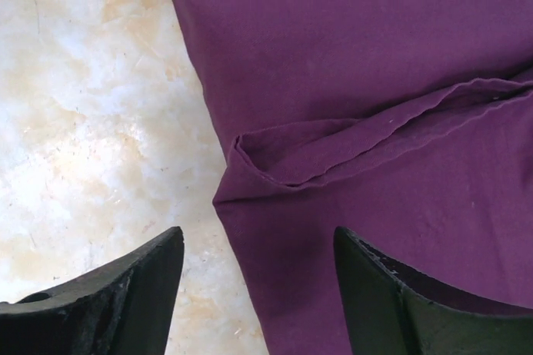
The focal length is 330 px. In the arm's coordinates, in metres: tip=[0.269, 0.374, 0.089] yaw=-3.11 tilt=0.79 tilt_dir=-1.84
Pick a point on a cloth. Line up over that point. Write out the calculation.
Cloth: at (401, 109)
Where the gripper would land: (258, 232)
Offset right in the image ~ 0.064 m
Offset up in the image ~ 0.055 m
Image right, in the arm's axes = (cos(yaw), sin(yaw)) = (cos(-3.11), sin(-3.11)) = (-1.000, -0.032)
Image up, in the arm's axes = (-sin(yaw), cos(yaw)) = (0.032, -1.000)
Move = offset right * image right + offset up * image up = 0.064 * (-1.000, -0.032) + 0.055 * (0.032, -1.000) = (-0.062, -0.057) m
New position = tip + move = (0.269, 0.374) + (-0.062, -0.057) = (0.207, 0.317) m
Distance to move = sqrt((-0.062)**2 + (-0.057)**2) = 0.084 m
Lined up before moving (within 0.02 m)? 0.084 >= 0.02, so no
